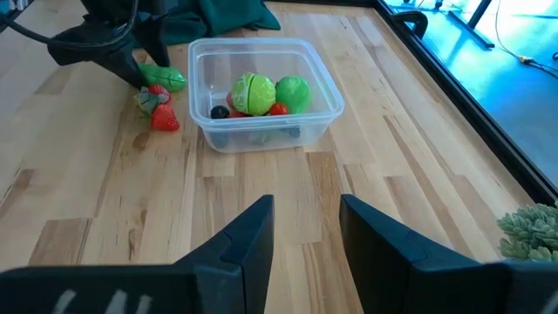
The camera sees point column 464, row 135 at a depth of 16.2 inches.
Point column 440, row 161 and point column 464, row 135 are 3.1 inches apart.
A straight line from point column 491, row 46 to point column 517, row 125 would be 44.6 inches long.
